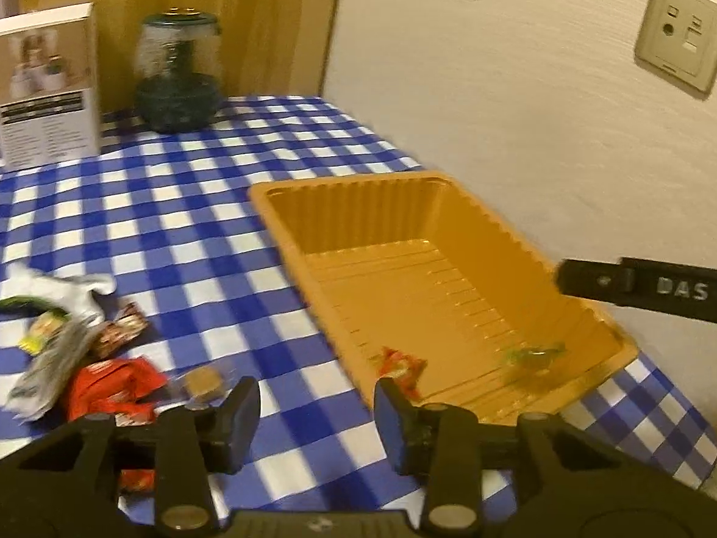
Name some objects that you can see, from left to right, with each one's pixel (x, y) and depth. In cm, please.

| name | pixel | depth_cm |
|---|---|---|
| red candy wrapper | [116, 387] | 25.1 |
| brown candy wrapper | [129, 322] | 29.9 |
| green glass jar | [178, 88] | 55.0 |
| brown candy wrapper | [205, 383] | 28.0 |
| red candy wrapper | [406, 369] | 30.4 |
| orange plastic tray | [413, 263] | 42.9 |

